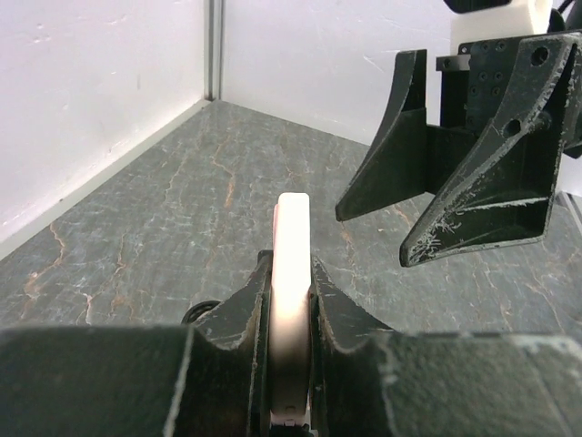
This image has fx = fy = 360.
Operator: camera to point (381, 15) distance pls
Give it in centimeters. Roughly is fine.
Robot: 59 cm
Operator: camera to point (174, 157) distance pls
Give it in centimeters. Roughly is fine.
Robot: 55 cm
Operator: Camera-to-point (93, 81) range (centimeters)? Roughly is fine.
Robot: 46 cm
